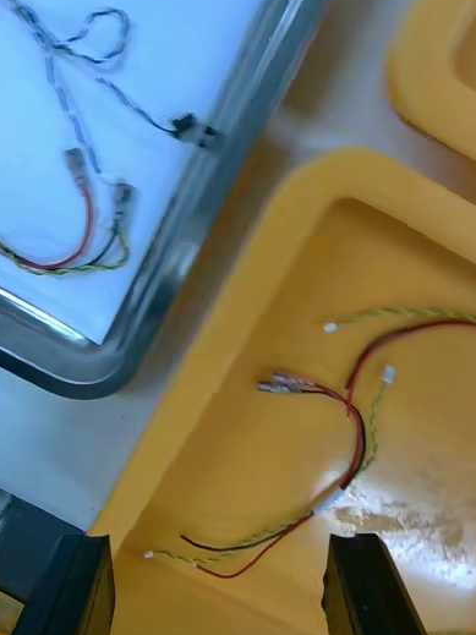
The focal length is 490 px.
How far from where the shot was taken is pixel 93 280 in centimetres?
24.5

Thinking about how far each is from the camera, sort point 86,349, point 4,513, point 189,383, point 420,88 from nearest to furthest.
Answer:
point 420,88, point 189,383, point 86,349, point 4,513

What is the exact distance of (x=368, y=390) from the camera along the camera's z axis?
0.251 m

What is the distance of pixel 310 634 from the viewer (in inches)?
12.99

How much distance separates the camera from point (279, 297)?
238 mm

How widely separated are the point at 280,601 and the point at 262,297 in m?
0.248

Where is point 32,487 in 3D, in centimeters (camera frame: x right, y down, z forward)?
(-13.7, 11.4, 31.7)

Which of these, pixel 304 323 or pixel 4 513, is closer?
pixel 304 323

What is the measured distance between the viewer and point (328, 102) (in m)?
0.205

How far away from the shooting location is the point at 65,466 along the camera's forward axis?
0.306 meters

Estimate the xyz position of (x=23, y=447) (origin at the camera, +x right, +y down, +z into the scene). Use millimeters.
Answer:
(-137, 83, 303)

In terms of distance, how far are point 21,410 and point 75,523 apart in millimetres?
93

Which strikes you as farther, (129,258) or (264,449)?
(264,449)

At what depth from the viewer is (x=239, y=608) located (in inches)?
12.79

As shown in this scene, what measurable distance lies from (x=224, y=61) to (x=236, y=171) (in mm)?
51

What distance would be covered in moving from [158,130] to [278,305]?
0.099 meters

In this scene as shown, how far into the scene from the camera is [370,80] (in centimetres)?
20.0

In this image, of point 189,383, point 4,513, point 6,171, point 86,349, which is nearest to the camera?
point 189,383

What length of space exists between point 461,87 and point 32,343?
215mm

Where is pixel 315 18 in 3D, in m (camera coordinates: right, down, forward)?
(0.026, -0.103, 0.165)

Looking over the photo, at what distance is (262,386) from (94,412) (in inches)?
4.16

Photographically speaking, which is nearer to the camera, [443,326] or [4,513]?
[443,326]

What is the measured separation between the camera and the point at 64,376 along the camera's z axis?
23.9 cm
